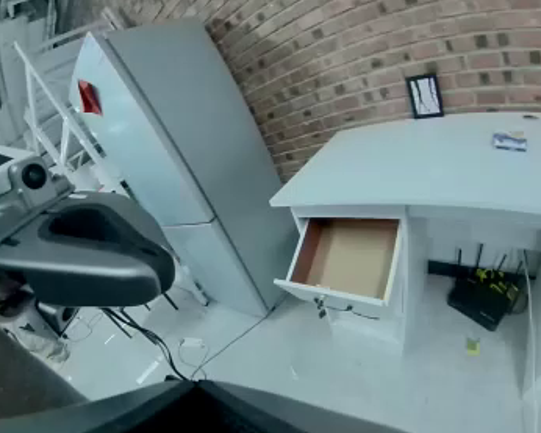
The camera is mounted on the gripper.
Which lies at a shorter distance from the camera: the spot at pixel (x=382, y=153) or the spot at pixel (x=17, y=89)? spot at pixel (x=382, y=153)
What's the distance from my viewpoint to the spot at pixel (x=349, y=150)? [inches] 33.2
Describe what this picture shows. A tilted view of a room with a white desk whose drawer is open, a tall refrigerator beside it, a brick wall behind, and robot parts at the left and bottom edges.
Distance of the drawer @ (x=349, y=260) from the lens? [inches] 29.8
Is the spot at pixel (x=149, y=314) at a shallower depth than the spot at pixel (x=166, y=147)? (Y/N) N
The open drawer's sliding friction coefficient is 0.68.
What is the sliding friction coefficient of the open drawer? 0.68
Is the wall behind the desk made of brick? Yes, it's brick.
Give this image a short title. White desk beside a fridge
